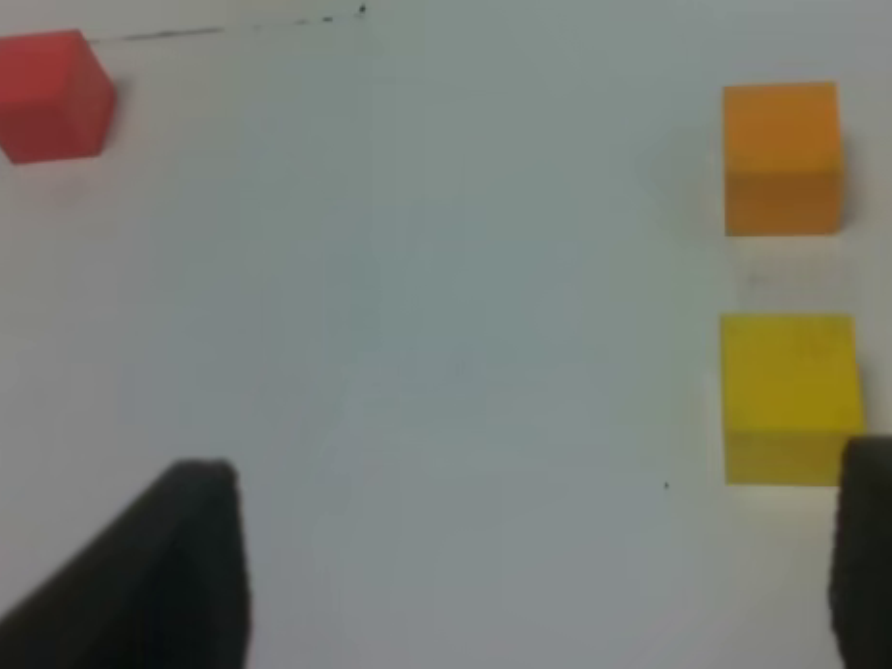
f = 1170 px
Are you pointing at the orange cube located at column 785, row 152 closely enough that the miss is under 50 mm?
No
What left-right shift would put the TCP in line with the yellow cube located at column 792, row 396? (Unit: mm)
Right: 94 mm
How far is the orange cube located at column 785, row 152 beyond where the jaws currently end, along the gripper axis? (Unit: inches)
11.1 in
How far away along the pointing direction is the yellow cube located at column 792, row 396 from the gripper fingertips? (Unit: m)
0.201 m
